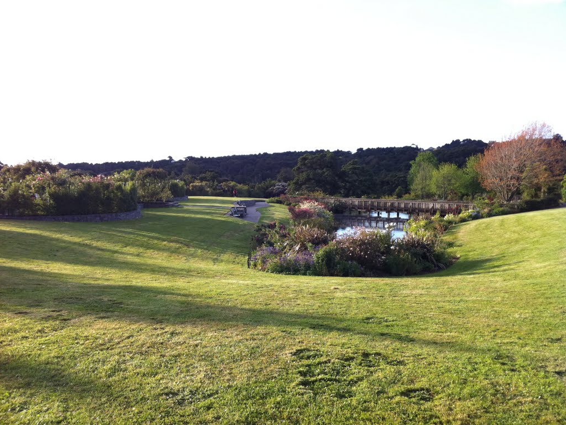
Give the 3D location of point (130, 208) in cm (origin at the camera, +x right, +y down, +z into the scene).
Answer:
(-896, -26, 2206)

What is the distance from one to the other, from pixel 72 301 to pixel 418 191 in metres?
47.5

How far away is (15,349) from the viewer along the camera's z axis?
4.06 meters

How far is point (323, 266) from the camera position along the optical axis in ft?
38.1

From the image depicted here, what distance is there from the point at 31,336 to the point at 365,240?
10169 mm

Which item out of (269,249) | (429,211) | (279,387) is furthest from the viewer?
(429,211)

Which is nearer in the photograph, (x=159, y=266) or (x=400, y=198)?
(x=159, y=266)

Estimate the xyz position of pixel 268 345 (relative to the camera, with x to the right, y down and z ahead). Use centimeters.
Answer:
(-17, 154, 436)

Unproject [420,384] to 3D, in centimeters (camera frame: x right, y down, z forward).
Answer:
(128, 159, 350)

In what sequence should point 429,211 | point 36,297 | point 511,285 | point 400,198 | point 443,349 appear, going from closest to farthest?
point 443,349, point 36,297, point 511,285, point 429,211, point 400,198

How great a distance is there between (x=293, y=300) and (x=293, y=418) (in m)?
3.69

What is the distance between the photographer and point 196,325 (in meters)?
5.10

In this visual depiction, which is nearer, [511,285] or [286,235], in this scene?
[511,285]

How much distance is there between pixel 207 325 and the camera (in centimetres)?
509

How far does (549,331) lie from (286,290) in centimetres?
446

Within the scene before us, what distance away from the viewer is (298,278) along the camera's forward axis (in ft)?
33.7

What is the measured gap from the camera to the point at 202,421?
9.71ft

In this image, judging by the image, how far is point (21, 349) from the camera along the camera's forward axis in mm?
4074

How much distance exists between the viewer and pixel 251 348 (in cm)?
429

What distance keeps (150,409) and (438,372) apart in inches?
106

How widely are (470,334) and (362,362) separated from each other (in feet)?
5.82

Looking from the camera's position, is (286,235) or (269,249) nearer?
(269,249)

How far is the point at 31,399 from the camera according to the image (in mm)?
3152
